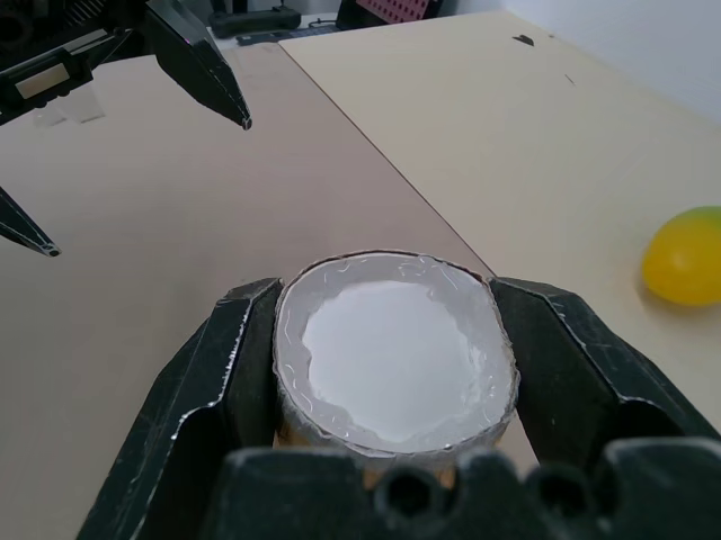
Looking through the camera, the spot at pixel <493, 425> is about 7.4 cm away.
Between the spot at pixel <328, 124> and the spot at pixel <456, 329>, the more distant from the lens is the spot at pixel <328, 124>.
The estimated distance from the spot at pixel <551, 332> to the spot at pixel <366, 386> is 3.4 cm.
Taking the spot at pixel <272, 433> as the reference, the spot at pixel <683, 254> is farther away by 22.9 cm.
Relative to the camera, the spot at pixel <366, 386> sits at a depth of 8.3 cm.
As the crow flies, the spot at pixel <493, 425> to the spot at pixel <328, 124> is 44.6 cm.
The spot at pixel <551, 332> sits 7.3 cm from the camera.
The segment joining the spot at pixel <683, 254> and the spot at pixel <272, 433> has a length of 33.9 cm.
